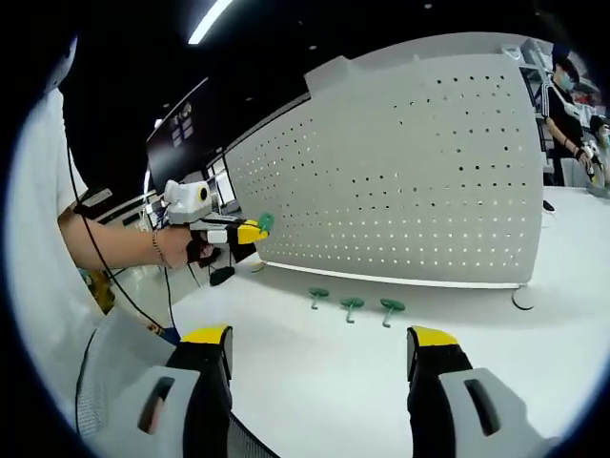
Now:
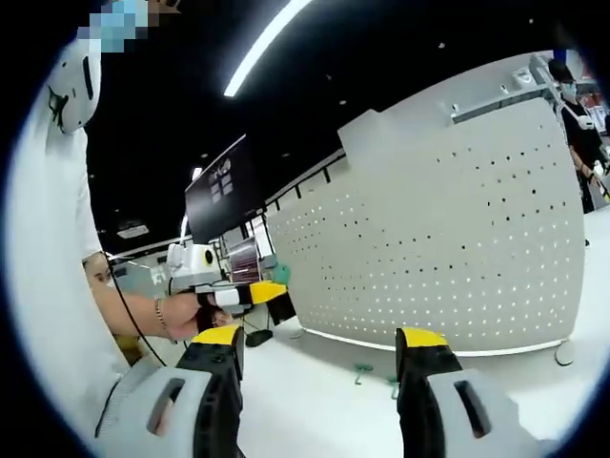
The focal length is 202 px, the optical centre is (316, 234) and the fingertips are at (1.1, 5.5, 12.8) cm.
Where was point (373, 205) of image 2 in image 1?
[328, 141]
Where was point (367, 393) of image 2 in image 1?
[324, 319]
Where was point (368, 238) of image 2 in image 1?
[325, 176]
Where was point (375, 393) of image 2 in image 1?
[331, 319]
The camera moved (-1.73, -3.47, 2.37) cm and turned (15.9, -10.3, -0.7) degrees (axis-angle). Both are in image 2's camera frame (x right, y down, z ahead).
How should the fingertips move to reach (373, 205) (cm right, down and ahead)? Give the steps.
Match in image 1: (328, 141)
Lens distortion: too large to triangulate
Estimated depth ≈ 33.4 cm
Right of the camera ≈ 9.7 cm
Down from the camera ≈ -5.0 cm
Offset = (right, down, depth) - fingertips = (9.7, -5.0, 33.4) - (1.1, 5.5, 12.8) = (8.6, -10.5, 20.6) cm
Between the fingers? no
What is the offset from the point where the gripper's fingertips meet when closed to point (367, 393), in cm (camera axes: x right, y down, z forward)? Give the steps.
Match in image 1: (324, 319)
Lens distortion: too large to triangulate
Estimated depth ≈ 25.6 cm
Right of the camera ≈ 8.7 cm
Down from the camera ≈ 27.0 cm
Offset = (right, down, depth) - fingertips = (8.7, 27.0, 25.6) - (1.1, 5.5, 12.8) = (7.6, 21.5, 12.8) cm
Between the fingers? no
